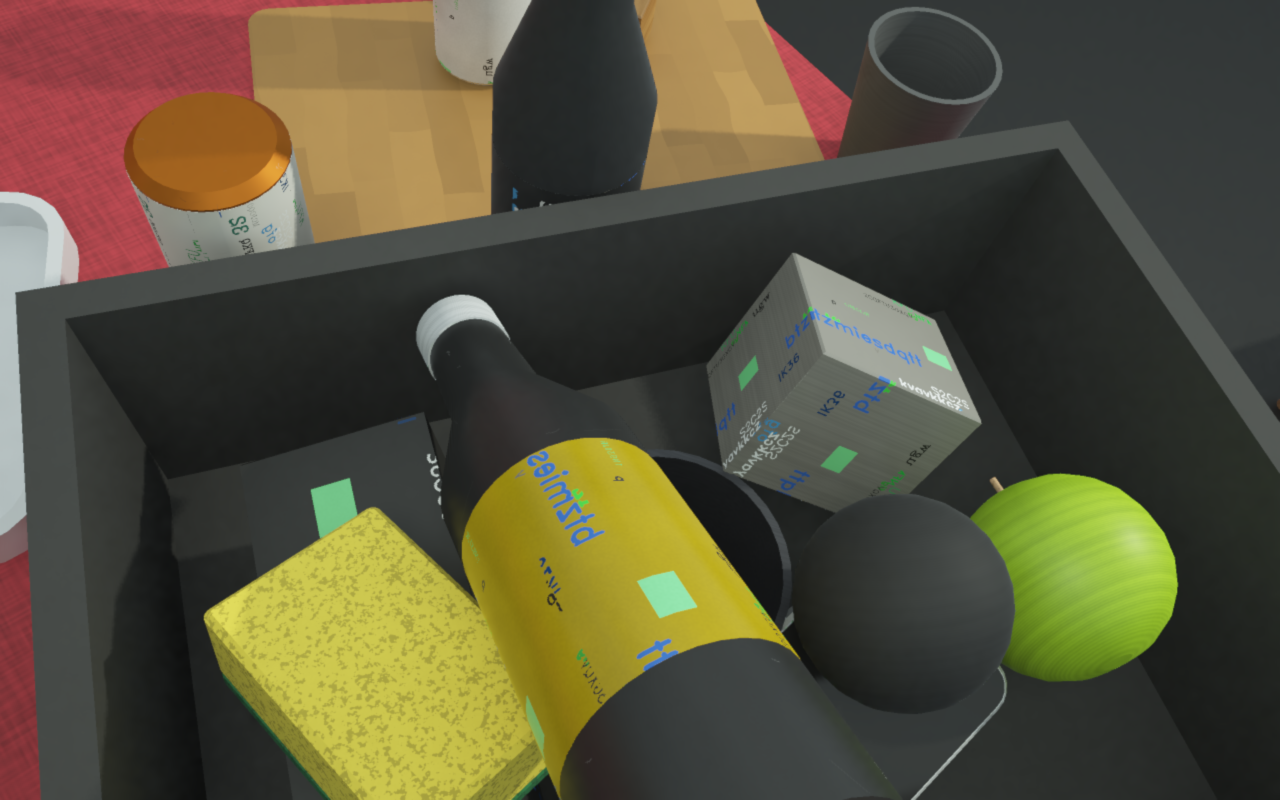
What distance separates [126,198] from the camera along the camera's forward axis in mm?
477

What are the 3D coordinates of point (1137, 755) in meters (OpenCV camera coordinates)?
(0.204, 0.146, 0.406)

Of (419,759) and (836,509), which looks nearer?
(419,759)

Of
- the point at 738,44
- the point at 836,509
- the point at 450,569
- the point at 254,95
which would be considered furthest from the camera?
the point at 738,44

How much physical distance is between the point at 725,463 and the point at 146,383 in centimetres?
20.6

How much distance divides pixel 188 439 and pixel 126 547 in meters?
0.076

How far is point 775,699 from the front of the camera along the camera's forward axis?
19.0 centimetres

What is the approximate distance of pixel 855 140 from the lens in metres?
0.516

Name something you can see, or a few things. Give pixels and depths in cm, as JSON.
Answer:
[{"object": "cup", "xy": [925, 67], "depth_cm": 52.1}, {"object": "bottle", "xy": [618, 598], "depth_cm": 21.1}]

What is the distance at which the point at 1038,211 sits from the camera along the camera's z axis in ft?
1.401

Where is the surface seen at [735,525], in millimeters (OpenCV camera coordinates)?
(35, 47, 367)

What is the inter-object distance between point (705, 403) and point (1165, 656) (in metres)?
0.221

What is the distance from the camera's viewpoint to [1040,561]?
0.320 meters

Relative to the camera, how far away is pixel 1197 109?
1.988 metres

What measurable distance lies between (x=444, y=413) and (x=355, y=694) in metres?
0.195

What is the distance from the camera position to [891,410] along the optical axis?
0.341 m

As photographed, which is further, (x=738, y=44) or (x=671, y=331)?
(x=738, y=44)

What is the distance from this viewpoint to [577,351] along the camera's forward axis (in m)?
0.425
